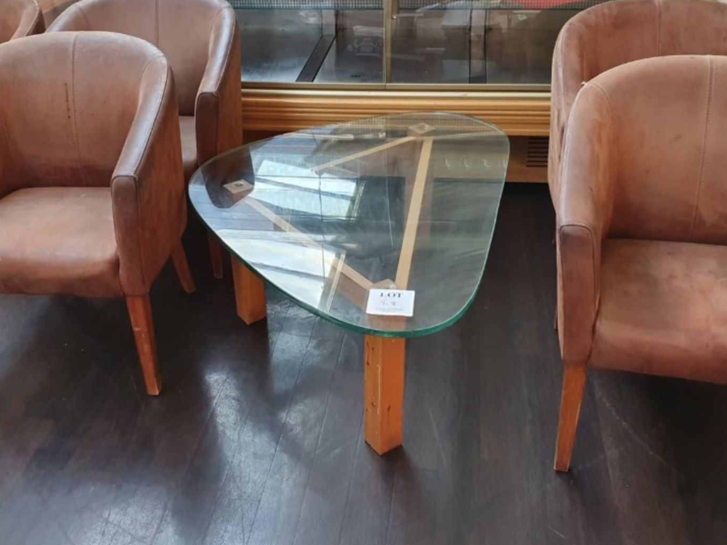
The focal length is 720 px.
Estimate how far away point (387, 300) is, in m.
1.54
